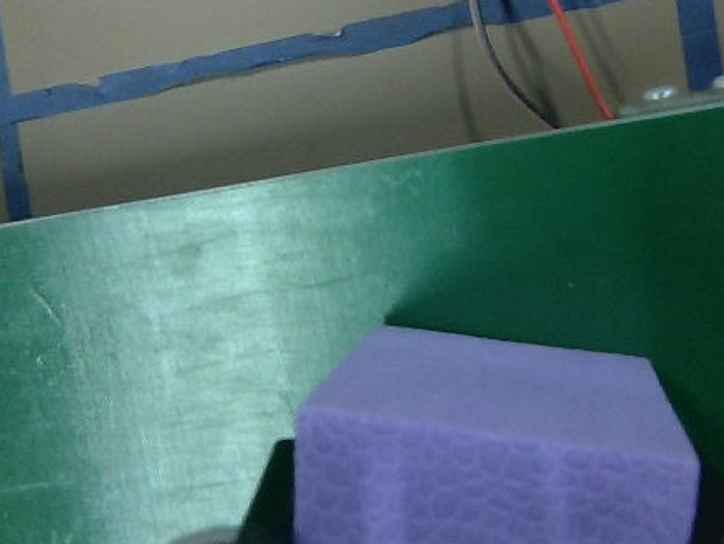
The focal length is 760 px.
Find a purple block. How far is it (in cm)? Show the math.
Location: (495, 490)
Endpoints: (295, 458), (698, 458)
Apparent span = 698 - 295 = 403 px
Physical span ≈ 6.3 cm
Depth = focal length * physical span / apparent span = 760 * 6.3 / 403 = 11.9 cm
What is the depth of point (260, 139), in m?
0.254
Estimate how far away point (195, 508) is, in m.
0.185
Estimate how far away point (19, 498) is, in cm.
19.6
